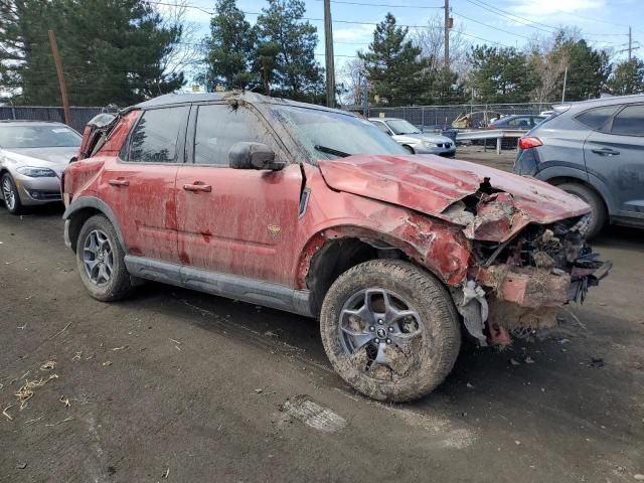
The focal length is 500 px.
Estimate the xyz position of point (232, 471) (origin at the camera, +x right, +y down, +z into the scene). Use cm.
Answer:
(-43, 112, 244)

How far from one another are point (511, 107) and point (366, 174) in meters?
31.0

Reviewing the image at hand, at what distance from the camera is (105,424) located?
2818mm

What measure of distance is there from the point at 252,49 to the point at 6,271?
2896 centimetres

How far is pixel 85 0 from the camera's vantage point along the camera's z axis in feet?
86.4

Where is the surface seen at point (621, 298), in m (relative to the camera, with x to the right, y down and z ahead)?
(2.81, 0.53, 4.70)

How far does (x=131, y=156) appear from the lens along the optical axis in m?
4.36

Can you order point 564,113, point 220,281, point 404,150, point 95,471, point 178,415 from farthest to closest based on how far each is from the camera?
point 564,113, point 404,150, point 220,281, point 178,415, point 95,471

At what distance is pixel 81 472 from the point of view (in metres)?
2.44

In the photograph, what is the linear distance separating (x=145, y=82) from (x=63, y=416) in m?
28.2

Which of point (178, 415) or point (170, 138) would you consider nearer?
point (178, 415)

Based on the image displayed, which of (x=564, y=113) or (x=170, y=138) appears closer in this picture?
(x=170, y=138)

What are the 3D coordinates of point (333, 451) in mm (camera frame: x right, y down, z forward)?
(60, 1086, 2590)

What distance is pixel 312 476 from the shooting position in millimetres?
2408

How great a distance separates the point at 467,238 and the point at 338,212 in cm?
77

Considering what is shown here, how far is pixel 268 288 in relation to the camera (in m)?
3.40

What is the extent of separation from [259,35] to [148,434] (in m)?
32.8

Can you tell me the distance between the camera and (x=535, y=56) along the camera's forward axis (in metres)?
57.0

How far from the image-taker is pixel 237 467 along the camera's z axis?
247cm

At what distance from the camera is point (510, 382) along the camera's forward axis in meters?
3.23

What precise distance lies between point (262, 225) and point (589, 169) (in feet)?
15.5

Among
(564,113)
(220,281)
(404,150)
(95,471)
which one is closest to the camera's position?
(95,471)

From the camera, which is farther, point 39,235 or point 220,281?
point 39,235
